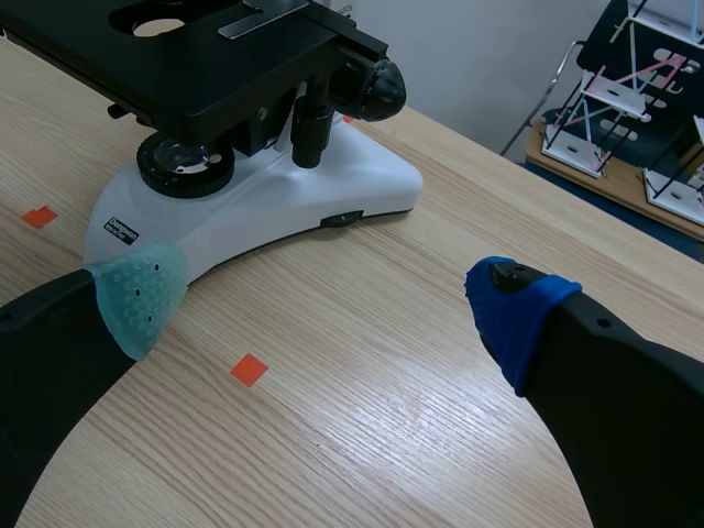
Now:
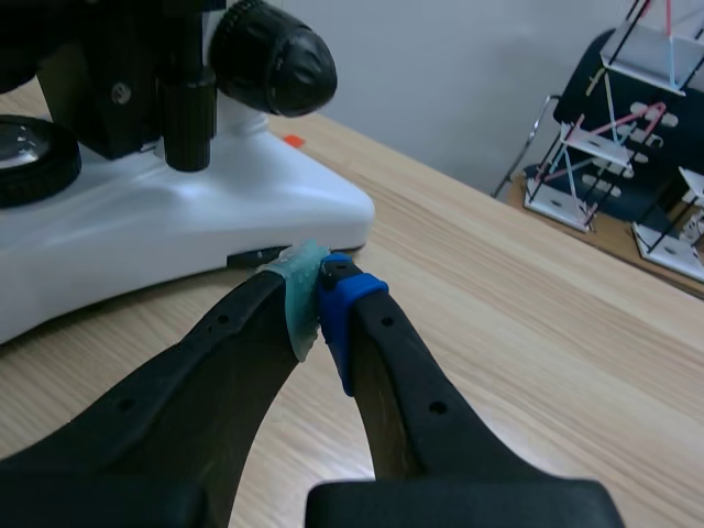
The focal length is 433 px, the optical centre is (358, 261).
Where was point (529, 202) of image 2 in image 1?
[546, 149]
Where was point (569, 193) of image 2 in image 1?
[585, 139]
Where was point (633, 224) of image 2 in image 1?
[644, 170]
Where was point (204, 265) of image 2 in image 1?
[305, 226]
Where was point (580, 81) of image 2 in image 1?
[605, 29]
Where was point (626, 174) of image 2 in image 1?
[644, 119]
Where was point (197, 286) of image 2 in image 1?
[298, 240]
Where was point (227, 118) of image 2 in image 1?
hidden
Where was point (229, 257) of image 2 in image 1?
[322, 220]
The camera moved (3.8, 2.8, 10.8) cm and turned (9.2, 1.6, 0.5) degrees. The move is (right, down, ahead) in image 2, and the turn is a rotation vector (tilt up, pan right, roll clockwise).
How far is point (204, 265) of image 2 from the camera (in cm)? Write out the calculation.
In image 1: (305, 226)
Lens distortion: small
With the camera's turn undone = (305, 226) rotated by (-9.2, -1.6, -0.5) degrees = (293, 296)
Shift in x = 293 − 204 = 89 px
Pixels from centre = 293 − 358 = -65 px
Depth = (focal length × move right − pixels from centre × move ahead) ÷ shift = (433 × 3.8 − (-65) × 10.8) ÷ 89 = (1645.4 − (-702)) ÷ 89 = 2347.4 ÷ 89 = 26.4 cm
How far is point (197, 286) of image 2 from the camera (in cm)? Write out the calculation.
In image 1: (298, 240)
Lens distortion: small
With the camera's turn undone = (298, 240) rotated by (-9.2, -1.6, -0.5) degrees = (285, 310)
Shift in x = 285 − 197 = 88 px
Pixels from centre = 285 − 358 = -73 px
Depth = (focal length × move right − pixels from centre × move ahead) ÷ shift = (433 × 3.8 − (-73) × 10.8) ÷ 88 = (1645.4 − (-788.4)) ÷ 88 = 2433.8 ÷ 88 = 27.7 cm
